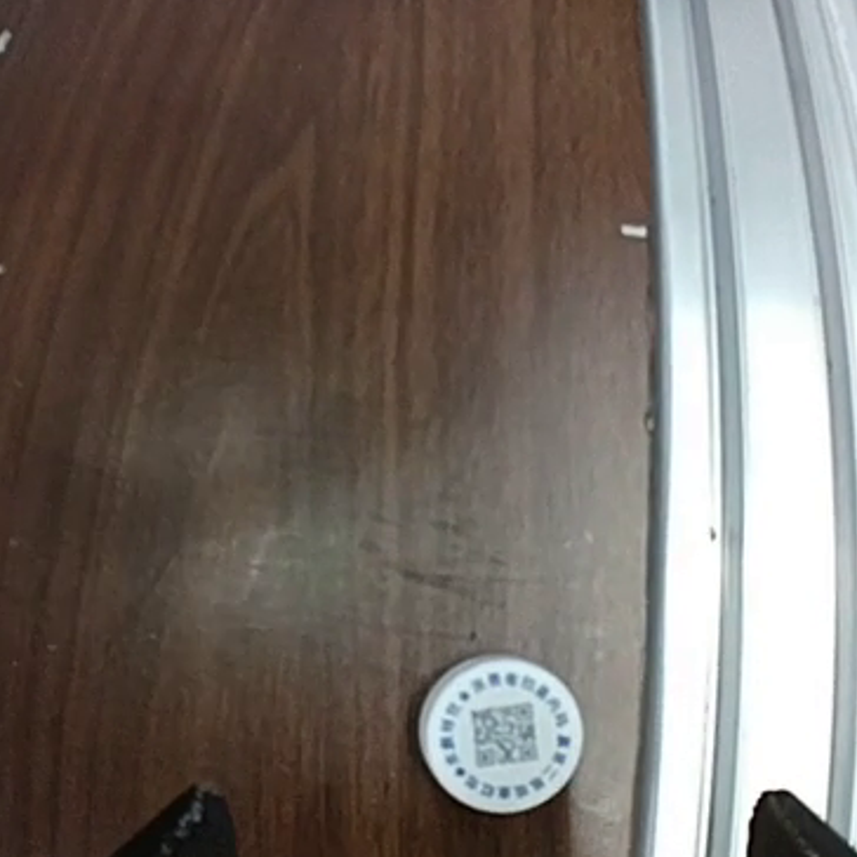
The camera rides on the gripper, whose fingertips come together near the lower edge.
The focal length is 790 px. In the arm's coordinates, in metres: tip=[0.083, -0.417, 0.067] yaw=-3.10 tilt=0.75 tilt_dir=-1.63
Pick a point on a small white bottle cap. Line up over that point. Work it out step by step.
Small white bottle cap: at (500, 721)
Going straight down, the gripper lands at: (468, 793)
Offset right in the picture ≈ 0.006 m
Offset up in the picture ≈ 0.014 m
Picture right, in the arm's axes = (cos(yaw), sin(yaw)) = (cos(-3.10), sin(-3.10)) = (-0.999, -0.042)
Picture up, in the arm's axes = (-sin(yaw), cos(yaw)) = (0.042, -0.999)
Move = offset right · picture right + offset up · picture up = 0.006 · (-0.999, -0.042) + 0.014 · (0.042, -0.999) = (-0.005, -0.014) m
Goal = tip + move = (0.083, -0.417) + (-0.005, -0.014) = (0.078, -0.431) m
Length of the move = √((-0.005)² + (-0.014)²) = 0.015 m
Lined up before moving (within 0.02 m)? 0.015 < 0.02, so yes
